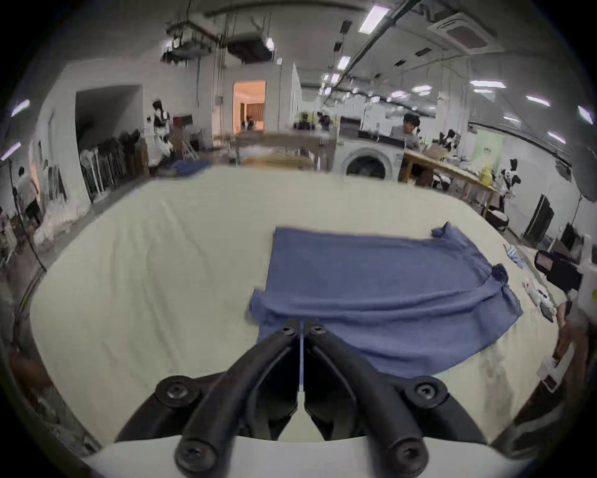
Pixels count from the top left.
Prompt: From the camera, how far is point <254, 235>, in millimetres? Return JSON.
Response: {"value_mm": 379}

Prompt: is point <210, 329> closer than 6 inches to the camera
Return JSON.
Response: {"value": false}

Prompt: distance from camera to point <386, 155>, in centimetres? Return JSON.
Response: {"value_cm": 121.3}

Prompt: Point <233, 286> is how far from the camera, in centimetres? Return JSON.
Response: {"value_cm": 26.4}

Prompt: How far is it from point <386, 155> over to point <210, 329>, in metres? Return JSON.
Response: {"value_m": 1.532}

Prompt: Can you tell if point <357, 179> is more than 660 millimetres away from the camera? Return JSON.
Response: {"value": true}

